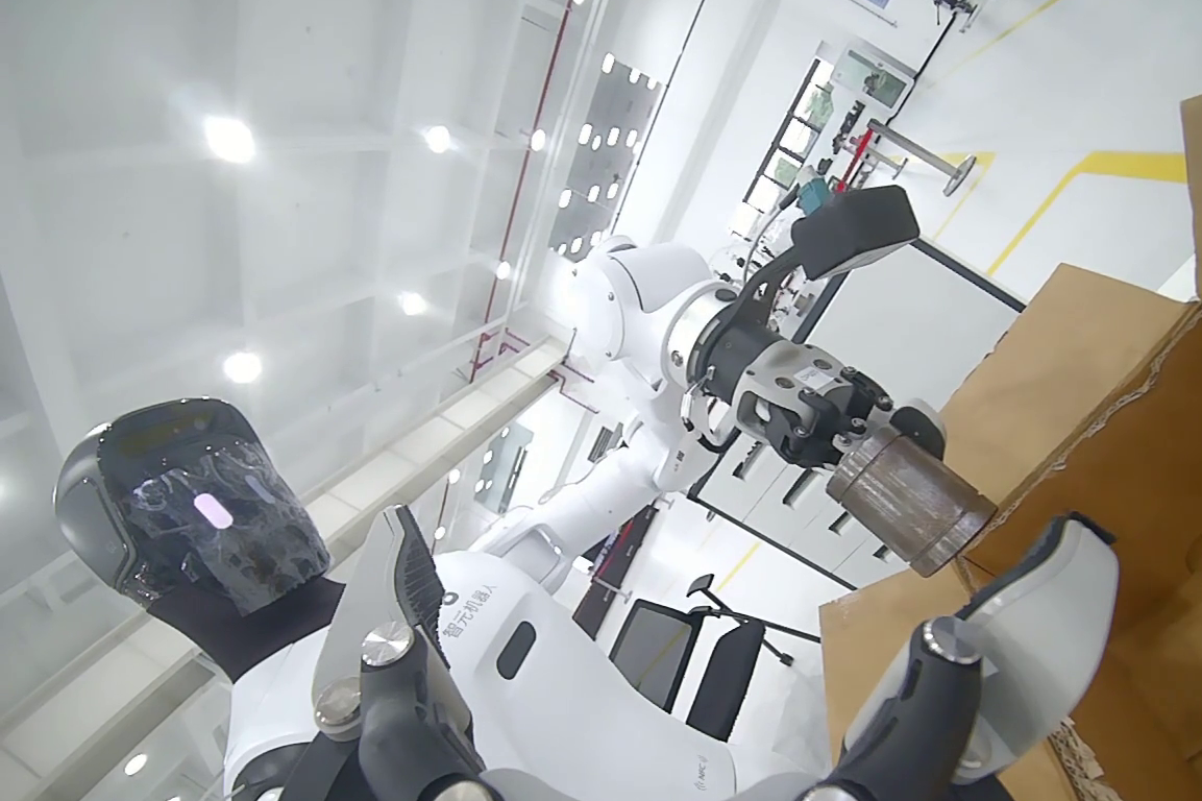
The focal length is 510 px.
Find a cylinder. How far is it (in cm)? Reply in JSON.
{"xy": [901, 491], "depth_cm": 25.9}
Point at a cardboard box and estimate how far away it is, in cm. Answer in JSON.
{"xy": [1183, 426], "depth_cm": 33.8}
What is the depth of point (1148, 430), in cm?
34.5
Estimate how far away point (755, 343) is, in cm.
33.3
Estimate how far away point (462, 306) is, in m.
5.307
